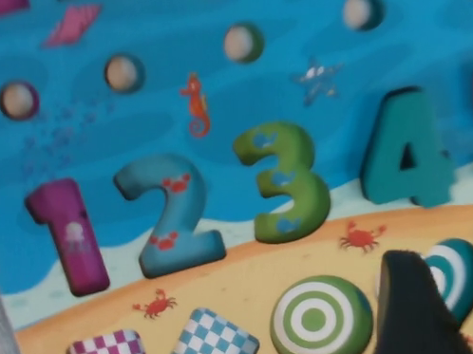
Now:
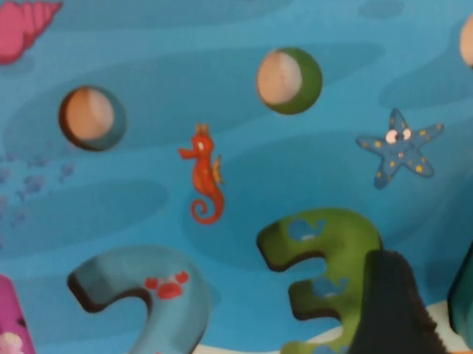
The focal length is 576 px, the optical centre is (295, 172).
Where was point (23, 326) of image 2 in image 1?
[84, 216]
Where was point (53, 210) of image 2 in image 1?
[102, 135]
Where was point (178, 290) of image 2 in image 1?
[184, 186]
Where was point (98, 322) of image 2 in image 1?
[133, 206]
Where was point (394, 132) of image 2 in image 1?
[312, 70]
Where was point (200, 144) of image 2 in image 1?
[193, 86]
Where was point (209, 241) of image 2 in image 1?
[202, 149]
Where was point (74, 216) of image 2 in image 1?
[115, 138]
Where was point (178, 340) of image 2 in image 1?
[186, 220]
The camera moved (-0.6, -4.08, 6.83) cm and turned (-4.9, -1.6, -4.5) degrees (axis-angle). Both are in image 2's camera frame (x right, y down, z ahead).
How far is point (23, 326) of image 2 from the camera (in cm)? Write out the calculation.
In image 1: (84, 216)
Lens distortion: small
Without the rotation = (84, 216) rotated by (4.9, 1.6, 4.5) degrees = (102, 151)
Parallax in y = 151 - 326 = -175 px
Pixels from centre = 151 - 172 = -21 px
Depth = (focal length * move down - pixels from centre * move ahead) / parallax = (576 * (-4.08) - (-21) * 6.83) / (-175) = (-2350.08 - (-143.43)) / (-175) = -2206.65 / (-175) = 12.6 cm
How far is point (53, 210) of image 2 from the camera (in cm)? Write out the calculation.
In image 1: (102, 135)
Lens distortion: small
Without the rotation = (102, 135) rotated by (4.9, 1.6, 4.5) degrees = (123, 71)
Parallax in y = 71 - 210 = -139 px
Pixels from centre = 71 - 172 = -101 px
Depth = (focal length * move down - pixels from centre * move ahead) / parallax = (576 * (-4.08) - (-101) * 6.83) / (-139) = (-2350.08 - (-689.83)) / (-139) = -1660.25 / (-139) = 11.9 cm
